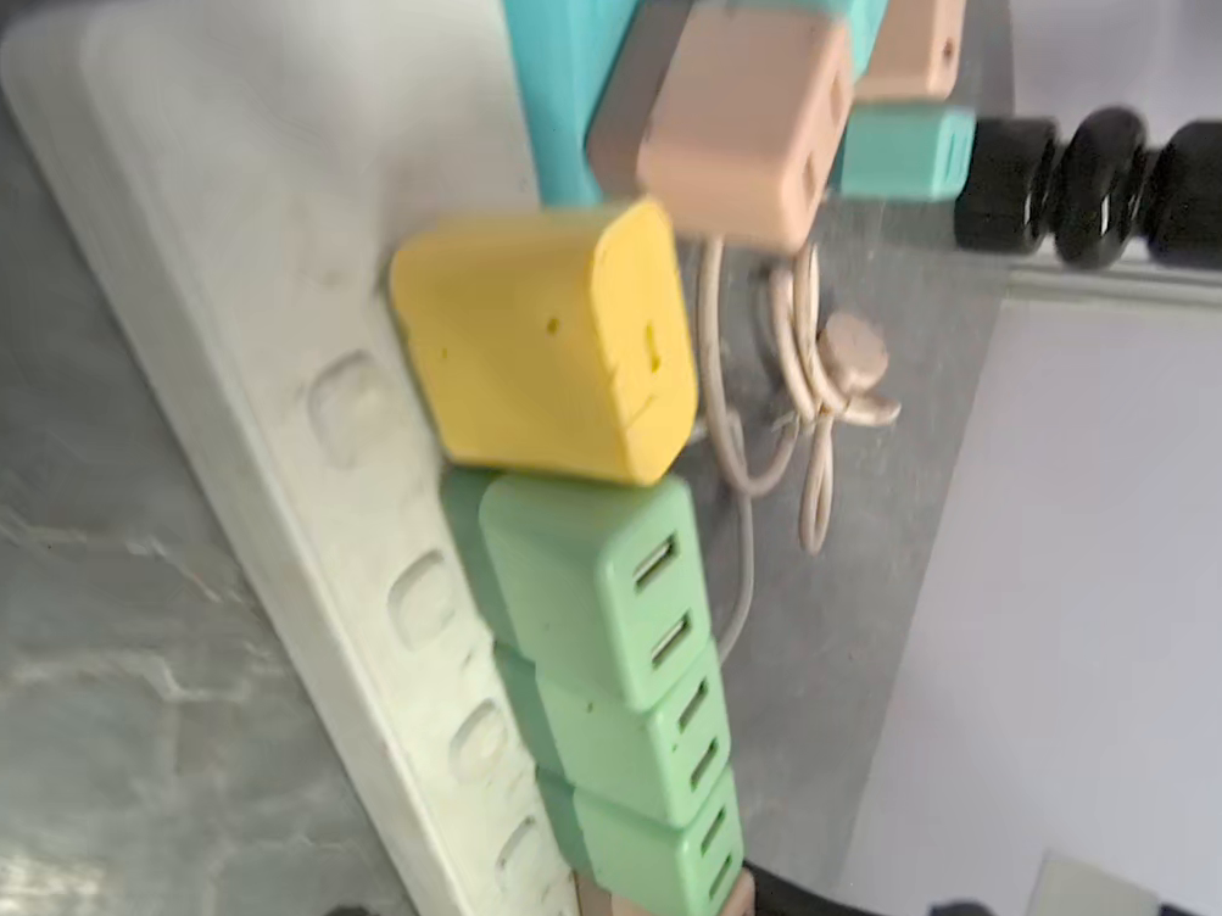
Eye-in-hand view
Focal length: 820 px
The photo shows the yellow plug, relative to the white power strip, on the right.
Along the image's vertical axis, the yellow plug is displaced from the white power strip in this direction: down.
